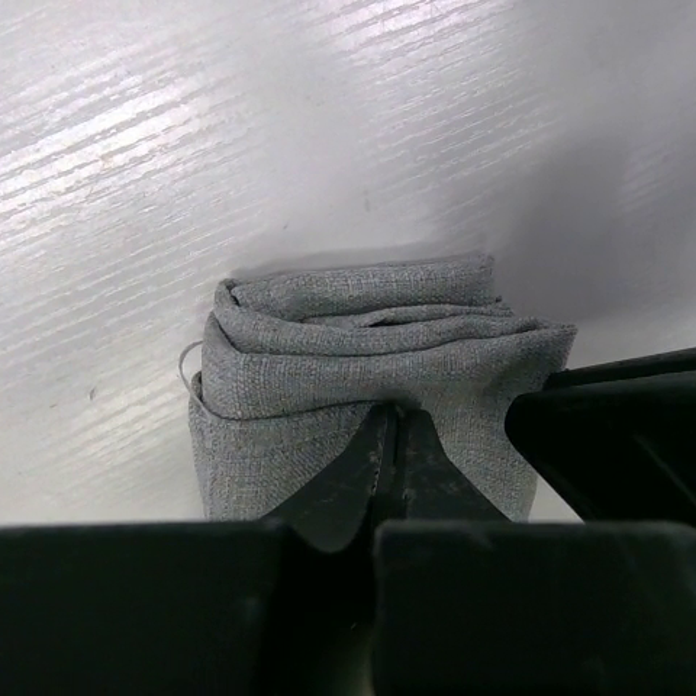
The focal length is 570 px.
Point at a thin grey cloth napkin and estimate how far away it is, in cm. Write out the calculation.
Pixel: (302, 348)
Edge pixels: (192, 386), (538, 388)
Span in pixels = √((538 - 192)² + (388 - 386)²) = 346 px
Real span ≈ 9.0 cm
Distance = focal length · real span / span in pixels = 570 · 9.0 / 346 = 14.8 cm
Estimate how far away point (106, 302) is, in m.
0.135
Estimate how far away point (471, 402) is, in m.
0.149
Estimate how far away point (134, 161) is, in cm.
12.4
